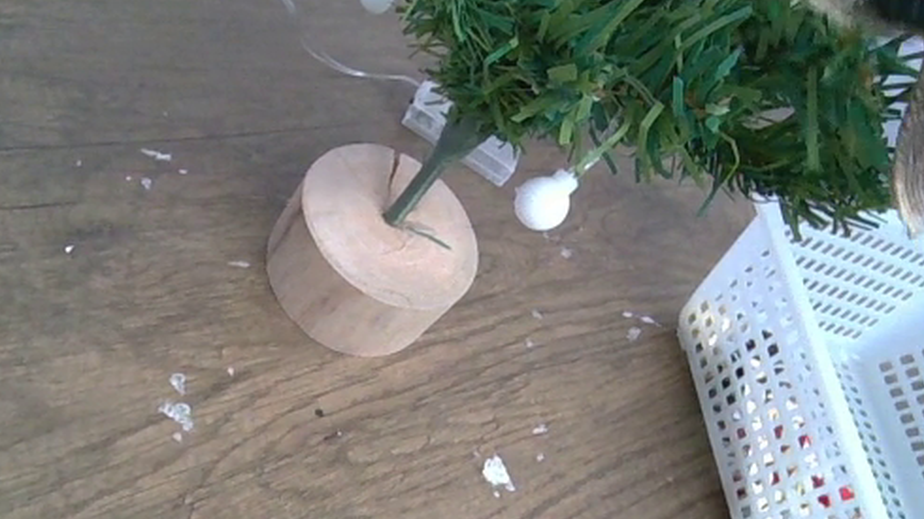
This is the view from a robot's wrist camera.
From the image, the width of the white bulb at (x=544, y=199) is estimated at 1.5 cm.
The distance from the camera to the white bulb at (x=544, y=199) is 21.1 cm.
